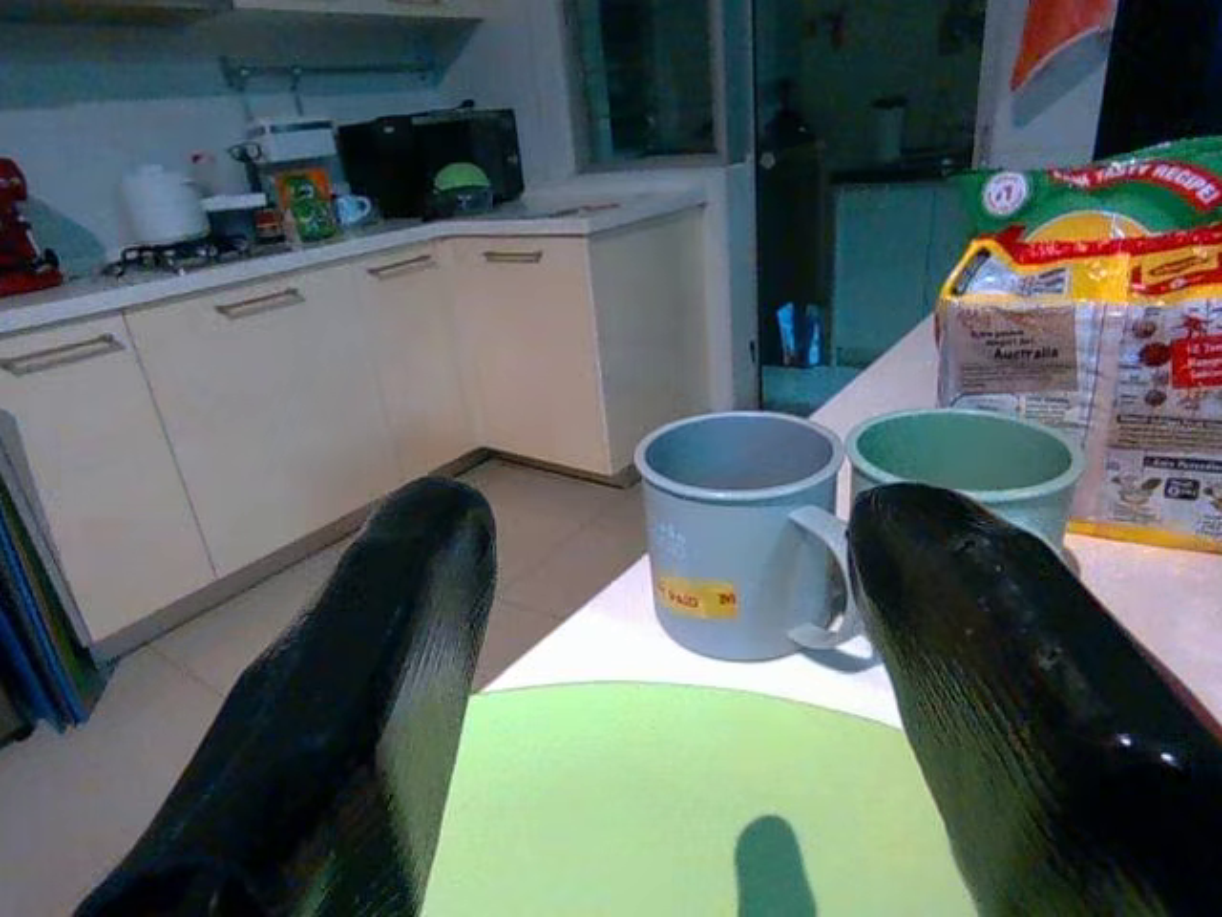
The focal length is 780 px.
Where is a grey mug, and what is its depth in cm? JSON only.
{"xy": [739, 532], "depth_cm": 28.4}
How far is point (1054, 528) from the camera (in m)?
0.27
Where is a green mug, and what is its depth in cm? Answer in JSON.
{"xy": [969, 467], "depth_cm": 32.8}
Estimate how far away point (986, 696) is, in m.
0.07
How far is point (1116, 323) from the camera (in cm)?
33.1
